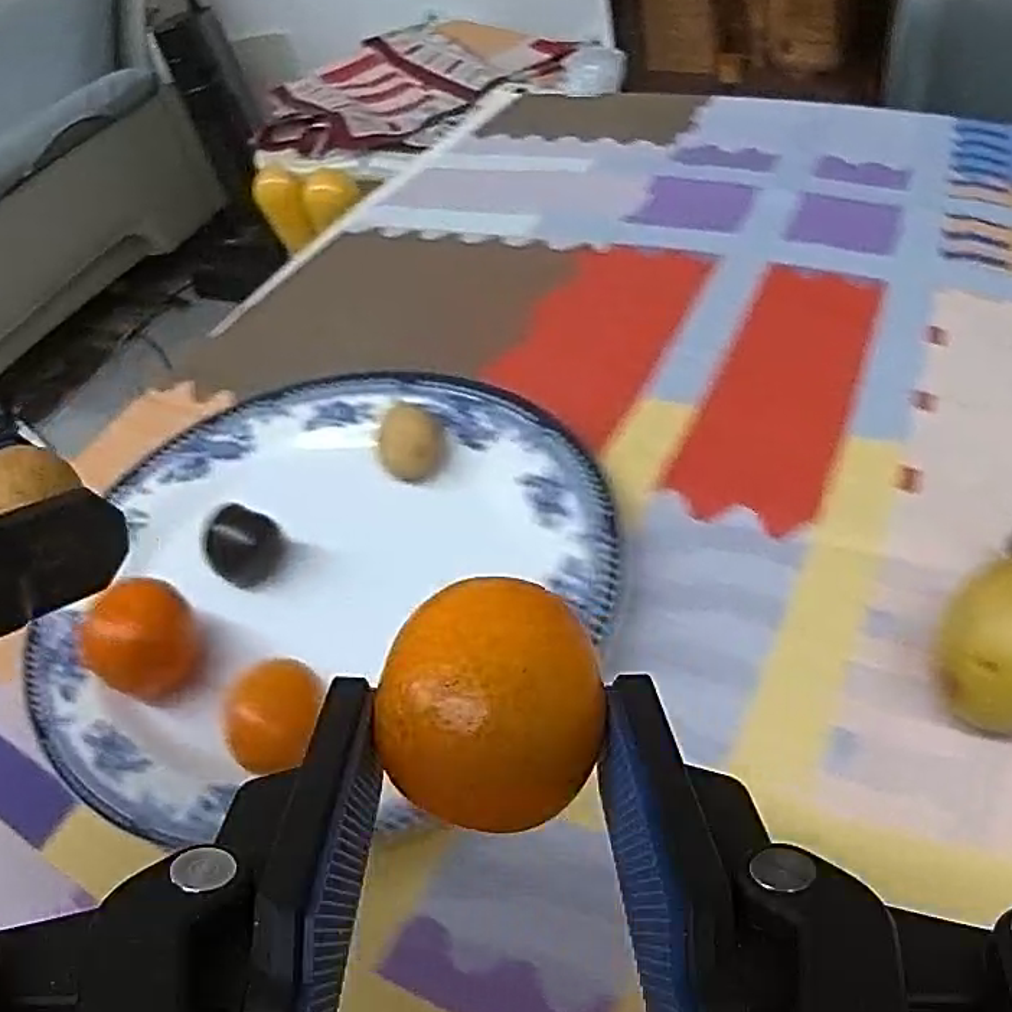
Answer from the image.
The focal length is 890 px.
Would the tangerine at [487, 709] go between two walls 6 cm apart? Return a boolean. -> True
